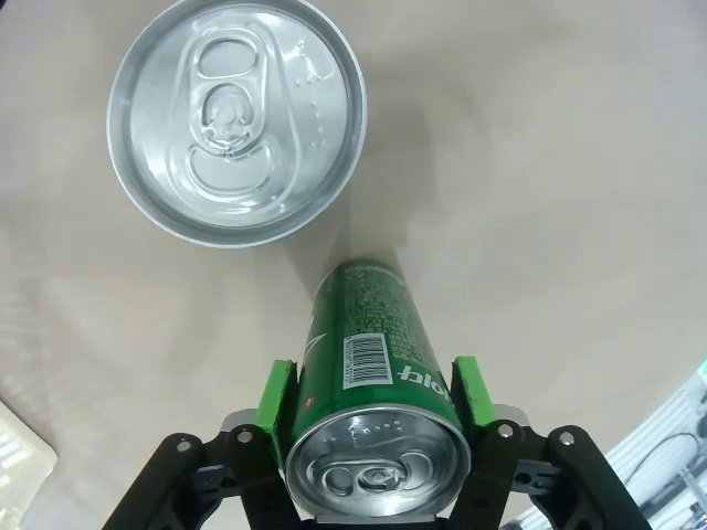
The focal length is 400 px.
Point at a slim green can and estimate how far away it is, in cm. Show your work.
Location: (371, 364)
Edges: (299, 388), (446, 388)
Apparent size = 446 − 299 = 147 px
True size ≈ 4.4 cm
Depth = focal length × true size ÷ apparent size = 400 × 4.4 ÷ 147 = 12.0 cm
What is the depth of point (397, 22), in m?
0.171
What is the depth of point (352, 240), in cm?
21.1
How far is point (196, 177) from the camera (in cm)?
7.0
